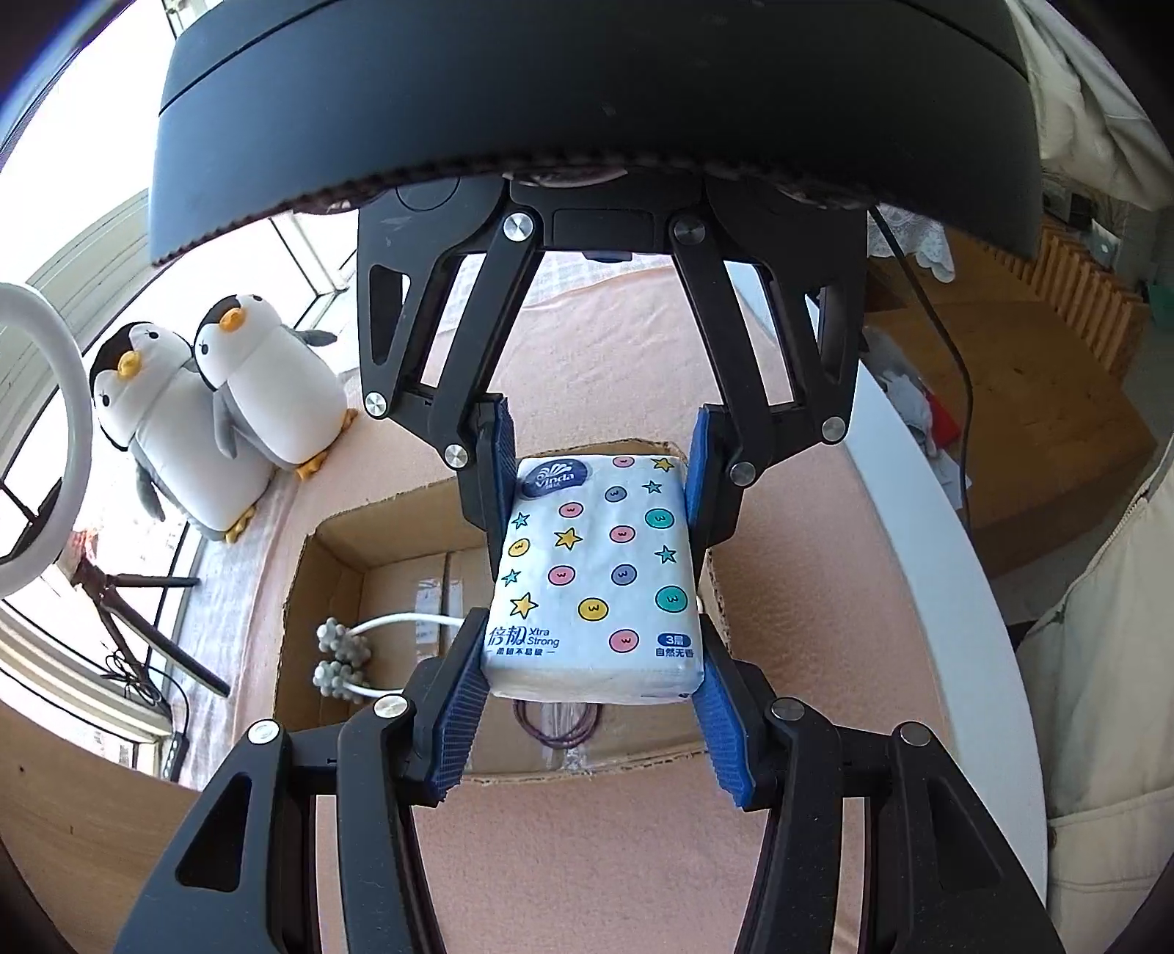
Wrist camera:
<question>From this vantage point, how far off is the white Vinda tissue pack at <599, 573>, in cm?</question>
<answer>11.2 centimeters.</answer>
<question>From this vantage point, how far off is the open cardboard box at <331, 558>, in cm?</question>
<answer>32.2 centimeters.</answer>
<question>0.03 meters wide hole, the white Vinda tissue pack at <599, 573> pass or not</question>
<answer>No</answer>
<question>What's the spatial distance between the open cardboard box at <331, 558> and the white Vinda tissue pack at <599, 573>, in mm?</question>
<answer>It's about 298 millimeters.</answer>
